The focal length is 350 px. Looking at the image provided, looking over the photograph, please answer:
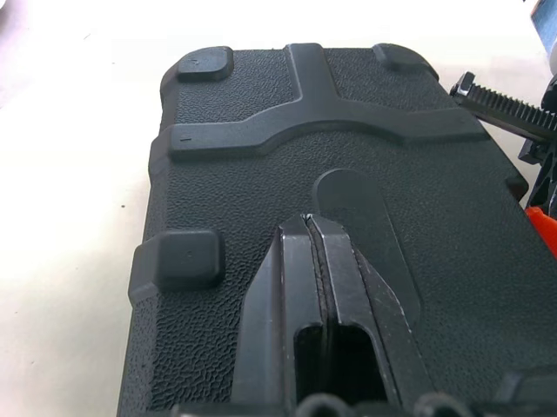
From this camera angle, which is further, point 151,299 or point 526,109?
point 526,109

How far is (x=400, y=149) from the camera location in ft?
0.40

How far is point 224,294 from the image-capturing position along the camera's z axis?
89 millimetres

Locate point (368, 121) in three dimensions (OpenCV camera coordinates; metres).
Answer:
(0.032, -0.031, 0.123)

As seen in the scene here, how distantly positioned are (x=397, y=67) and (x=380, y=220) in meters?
0.07

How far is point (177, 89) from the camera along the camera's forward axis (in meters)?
0.13

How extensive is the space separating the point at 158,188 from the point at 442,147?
98 mm

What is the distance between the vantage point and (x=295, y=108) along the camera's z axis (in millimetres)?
125

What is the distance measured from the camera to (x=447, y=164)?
11.7 cm

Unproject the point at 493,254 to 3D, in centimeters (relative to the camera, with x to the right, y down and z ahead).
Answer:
(6.4, 1.4, 10.1)

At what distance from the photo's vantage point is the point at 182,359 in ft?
0.26

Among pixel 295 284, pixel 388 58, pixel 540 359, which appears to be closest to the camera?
pixel 295 284

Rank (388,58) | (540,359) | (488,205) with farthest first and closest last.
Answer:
(388,58)
(488,205)
(540,359)

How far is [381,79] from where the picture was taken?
138mm

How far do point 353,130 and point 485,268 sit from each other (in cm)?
6.2

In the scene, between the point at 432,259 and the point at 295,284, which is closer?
the point at 295,284

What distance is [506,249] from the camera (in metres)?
0.10

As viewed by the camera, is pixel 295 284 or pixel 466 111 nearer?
pixel 295 284

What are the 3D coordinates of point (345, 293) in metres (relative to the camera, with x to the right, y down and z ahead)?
(0.012, 0.015, 0.063)

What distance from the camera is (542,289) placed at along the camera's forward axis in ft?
0.32

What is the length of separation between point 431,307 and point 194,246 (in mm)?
66

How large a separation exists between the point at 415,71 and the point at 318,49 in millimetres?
42

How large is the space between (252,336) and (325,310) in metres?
0.01
